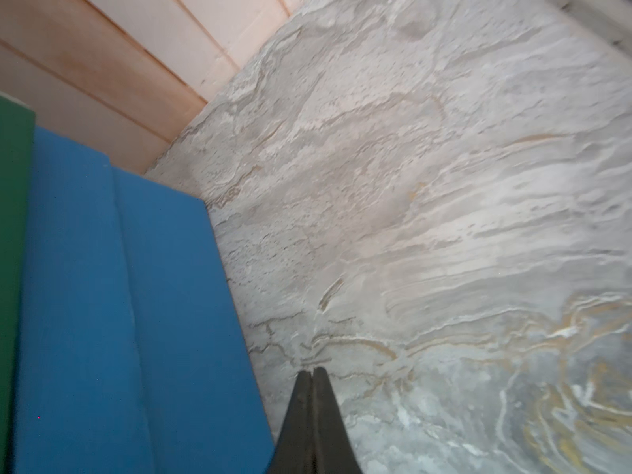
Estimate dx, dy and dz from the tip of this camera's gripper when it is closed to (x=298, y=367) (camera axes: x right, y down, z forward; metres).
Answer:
(-0.012, 0.030, 0.078)

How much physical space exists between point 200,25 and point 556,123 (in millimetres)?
278

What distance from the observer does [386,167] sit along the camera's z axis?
6.63 inches

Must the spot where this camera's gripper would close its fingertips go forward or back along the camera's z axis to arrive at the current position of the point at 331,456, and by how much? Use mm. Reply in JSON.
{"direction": "back", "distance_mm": 41}

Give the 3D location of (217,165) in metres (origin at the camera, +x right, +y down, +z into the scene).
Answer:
(-0.091, -0.061, 0.243)

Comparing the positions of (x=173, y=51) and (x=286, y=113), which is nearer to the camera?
(x=286, y=113)

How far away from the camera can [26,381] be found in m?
0.086

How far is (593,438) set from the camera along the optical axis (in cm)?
11.0

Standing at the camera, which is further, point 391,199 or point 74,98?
point 74,98

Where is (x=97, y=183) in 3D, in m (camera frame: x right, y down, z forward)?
(-0.126, -0.029, 0.152)

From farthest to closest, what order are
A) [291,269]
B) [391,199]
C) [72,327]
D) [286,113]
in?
1. [286,113]
2. [291,269]
3. [391,199]
4. [72,327]

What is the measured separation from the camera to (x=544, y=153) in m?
0.132

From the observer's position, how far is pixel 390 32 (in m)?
0.183

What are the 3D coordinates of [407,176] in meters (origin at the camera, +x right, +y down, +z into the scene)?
(0.056, -0.034, 0.161)

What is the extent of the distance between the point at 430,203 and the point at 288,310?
11.1 centimetres

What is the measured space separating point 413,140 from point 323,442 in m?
0.154

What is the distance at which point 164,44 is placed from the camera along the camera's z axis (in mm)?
238

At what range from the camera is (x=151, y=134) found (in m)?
0.297

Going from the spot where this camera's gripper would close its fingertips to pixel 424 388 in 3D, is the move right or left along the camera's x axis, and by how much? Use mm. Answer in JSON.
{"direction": "right", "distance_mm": 56}

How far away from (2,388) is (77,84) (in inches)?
10.30

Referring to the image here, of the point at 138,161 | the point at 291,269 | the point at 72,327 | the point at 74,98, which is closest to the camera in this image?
the point at 72,327

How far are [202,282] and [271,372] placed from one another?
0.250 ft

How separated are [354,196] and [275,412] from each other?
0.143 metres

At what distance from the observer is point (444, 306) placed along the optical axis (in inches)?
5.55

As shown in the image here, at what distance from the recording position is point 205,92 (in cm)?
28.3

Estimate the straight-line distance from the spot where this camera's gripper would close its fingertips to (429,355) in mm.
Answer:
75

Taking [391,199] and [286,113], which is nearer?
[391,199]
